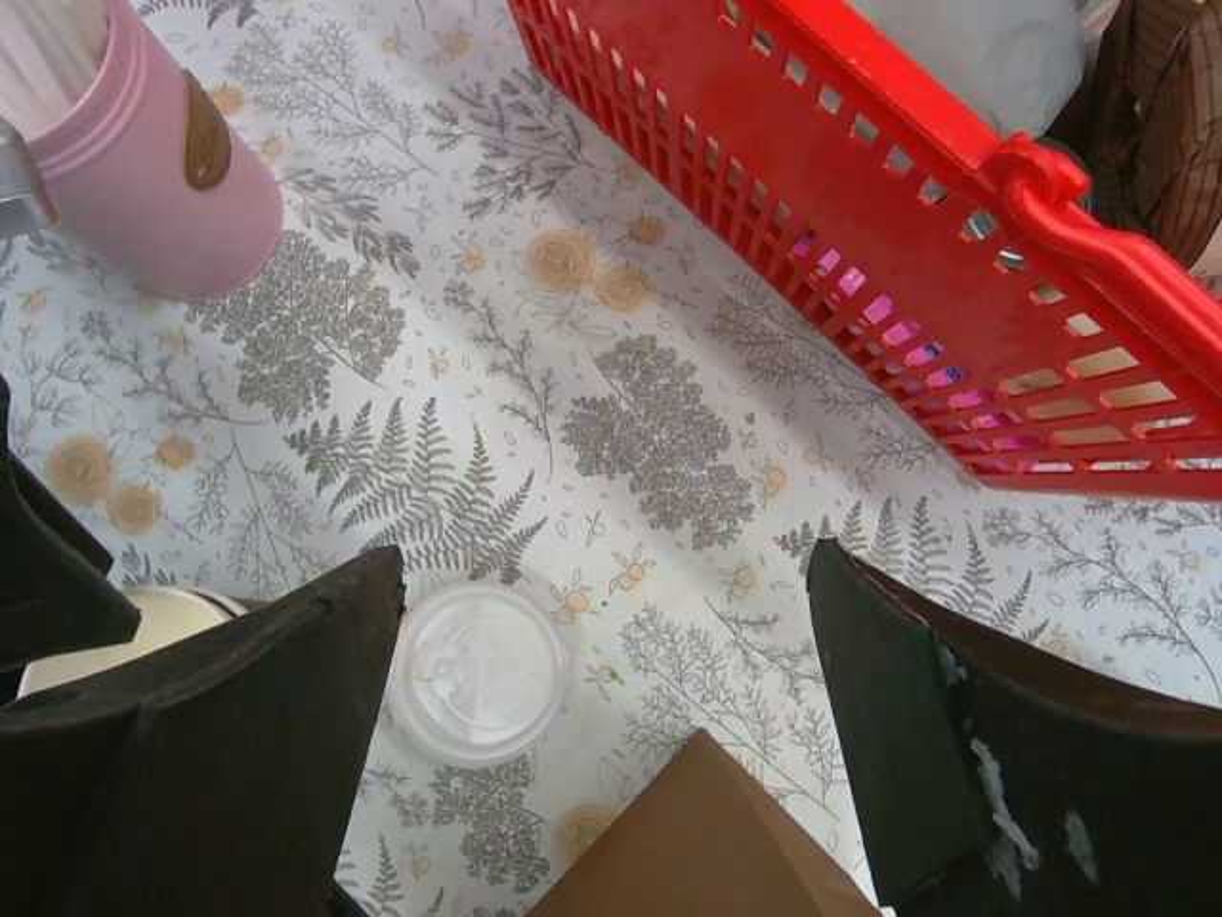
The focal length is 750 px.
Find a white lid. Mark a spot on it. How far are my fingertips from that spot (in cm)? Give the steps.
Where the fingertips would meet: at (604, 563), depth ≈ 14.9 cm
White lid: at (478, 686), depth ≈ 39.0 cm
Ahead = object depth - fingertip depth = 39.0 - 14.9 = 24.1 cm
Right of the fingertips ≈ -6.8 cm
Down from the fingertips ≈ 9.5 cm
Distance = sqrt(ahead^2 + right^2 + down^2) = sqrt(24.1^2 + (-6.8)^2 + 9.5^2) = 26.8 cm
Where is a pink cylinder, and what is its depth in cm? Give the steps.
Pixel: (155, 182)
Edges: (70, 235), (215, 107)
Apparent size = sqrt((215 - 70)^2 + (235 - 107)^2) = 193 px
Real size ≈ 9.2 cm
Distance = focal length * real size / apparent size = 750 * 9.2 / 193 = 35.8 cm
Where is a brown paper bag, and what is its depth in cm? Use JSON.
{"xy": [707, 845], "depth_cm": 28.8}
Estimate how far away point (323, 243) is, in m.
0.447
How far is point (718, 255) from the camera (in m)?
0.445
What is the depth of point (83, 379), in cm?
43.6
